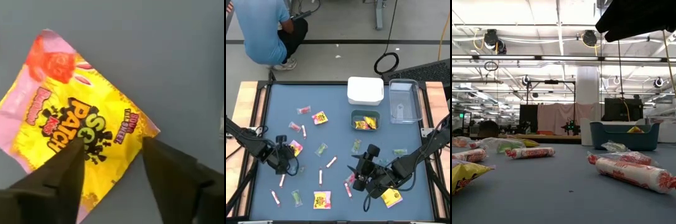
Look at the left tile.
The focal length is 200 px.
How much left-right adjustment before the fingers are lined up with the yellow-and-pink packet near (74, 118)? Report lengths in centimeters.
Left by 2.0 centimeters.
